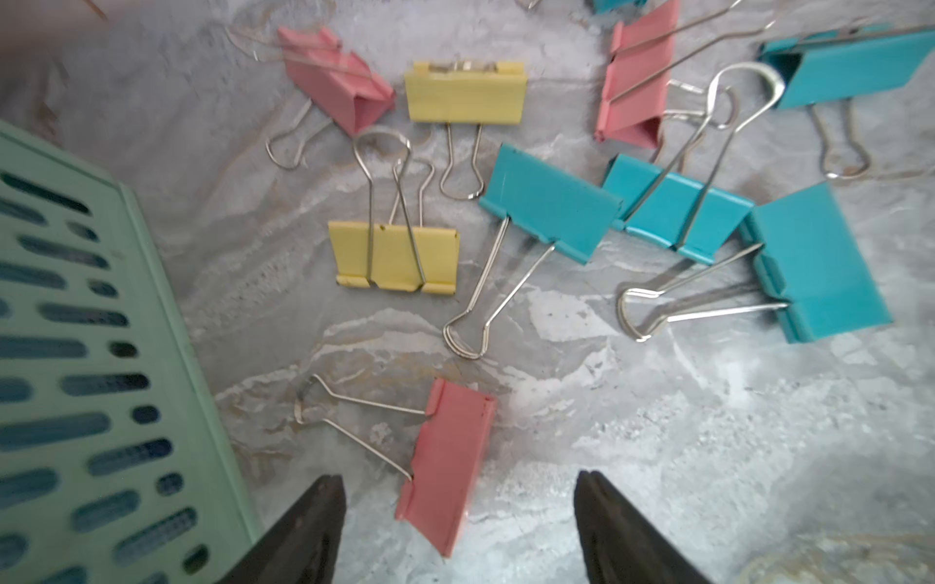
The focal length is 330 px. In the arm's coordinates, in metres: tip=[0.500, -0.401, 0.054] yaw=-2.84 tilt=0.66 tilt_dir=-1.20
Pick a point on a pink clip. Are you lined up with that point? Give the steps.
Pink clip: at (444, 455)
Where the gripper would land if it went straight down: (462, 463)
Offset right in the image ≈ -0.007 m
Offset up in the image ≈ 0.002 m
Image right, in the arm's axes = (cos(yaw), sin(yaw)) = (cos(-2.84), sin(-2.84)) = (-0.955, -0.297)
Image up, in the arm's axes = (-sin(yaw), cos(yaw)) = (0.297, -0.955)
Move = offset right * image right + offset up * image up = -0.007 * (-0.955, -0.297) + 0.002 * (0.297, -0.955) = (0.007, 0.000) m
Goal = tip + move = (0.500, -0.401) + (0.007, 0.000) = (0.507, -0.401) m
Length of the move = sqrt(0.007^2 + 0.000^2) = 0.007 m
Lined up (within 0.02 m)? 0.007 < 0.02, so yes
